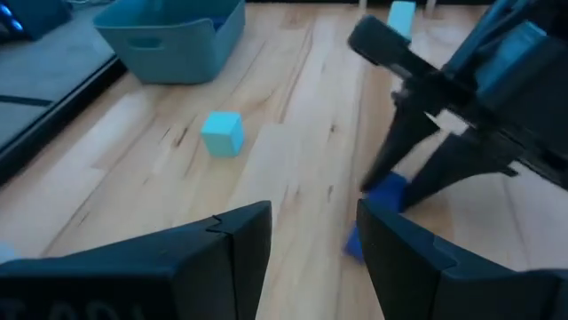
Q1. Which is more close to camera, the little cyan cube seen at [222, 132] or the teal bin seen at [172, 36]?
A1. The little cyan cube.

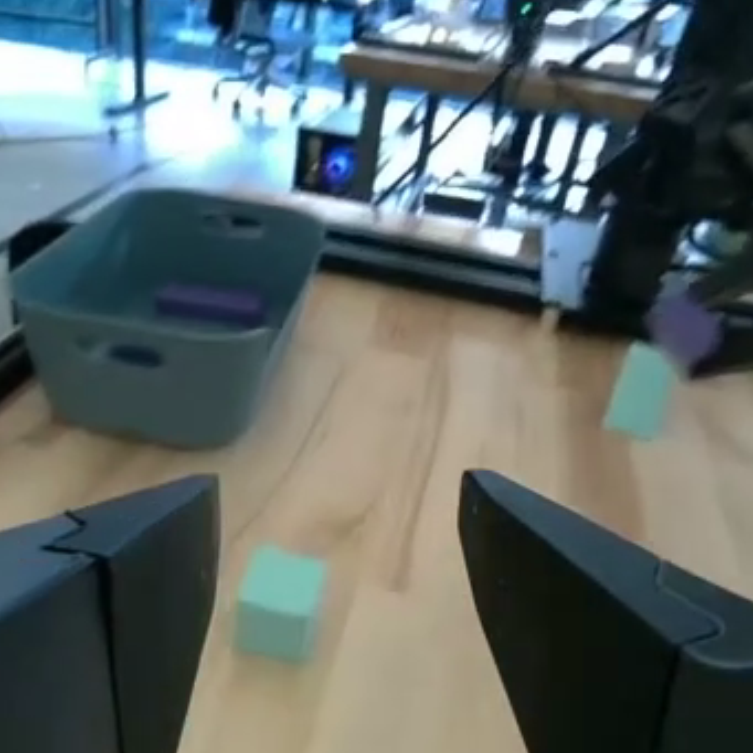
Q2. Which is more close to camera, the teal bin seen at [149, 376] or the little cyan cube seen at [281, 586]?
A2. The little cyan cube.

